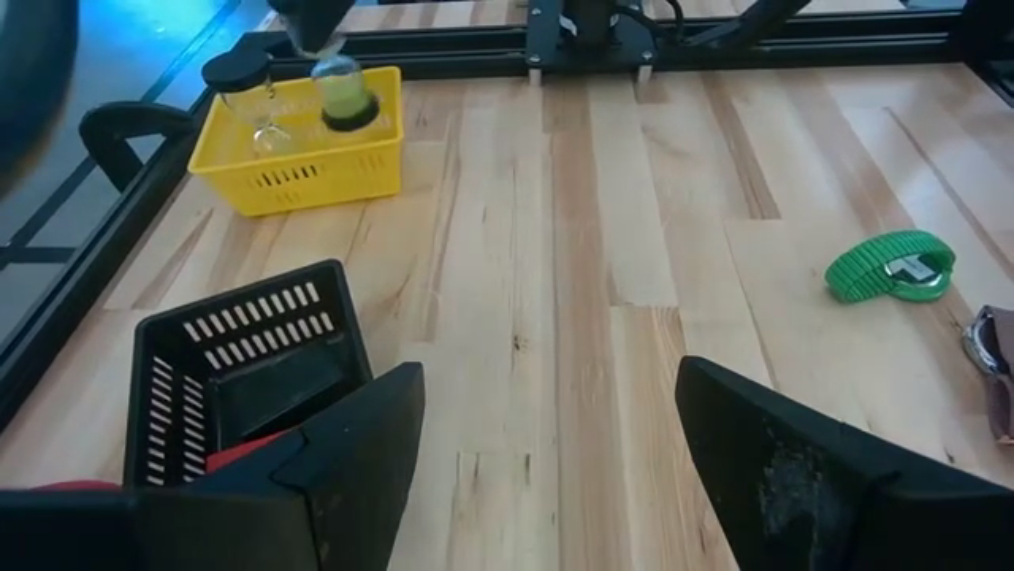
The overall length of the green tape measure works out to 78 millimeters.
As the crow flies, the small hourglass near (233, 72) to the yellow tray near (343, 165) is 94 millimeters.
